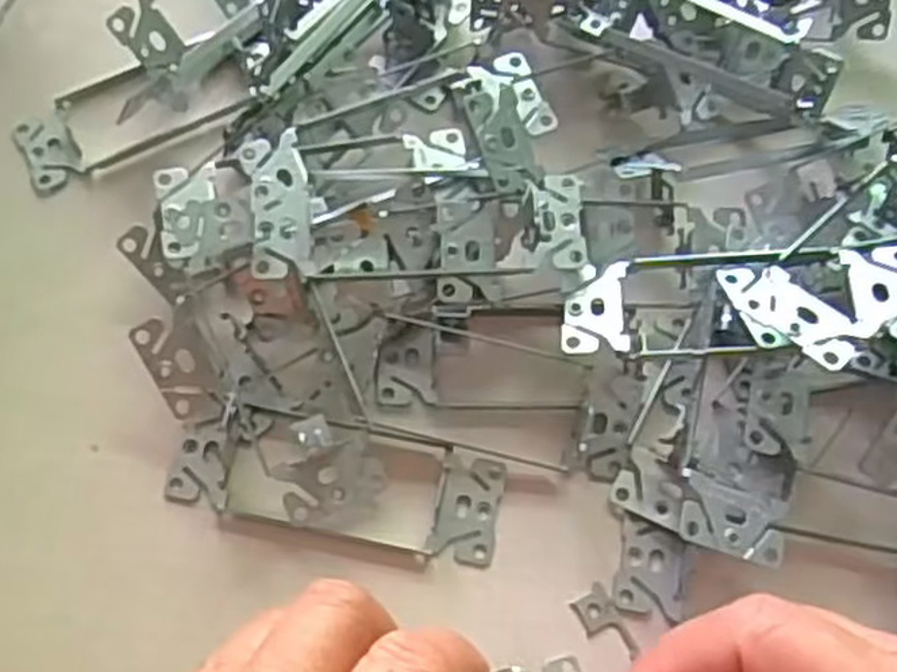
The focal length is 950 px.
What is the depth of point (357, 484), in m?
0.294
